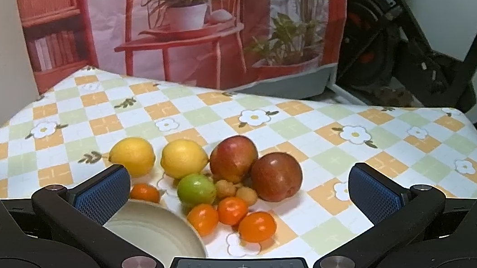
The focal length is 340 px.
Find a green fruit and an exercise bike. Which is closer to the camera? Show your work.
Green fruit: pixel (195, 188), depth ≈ 38.7 cm
Exercise bike: pixel (383, 46), depth ≈ 134.5 cm
Compare the depths: 38.7 < 134.5
Closer to the camera: green fruit
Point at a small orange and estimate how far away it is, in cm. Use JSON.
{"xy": [142, 192], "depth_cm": 38.9}
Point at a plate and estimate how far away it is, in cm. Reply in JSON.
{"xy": [145, 224], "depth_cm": 36.8}
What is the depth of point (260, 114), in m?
0.61
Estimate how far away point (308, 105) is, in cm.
63.8
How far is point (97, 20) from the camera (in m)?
0.93
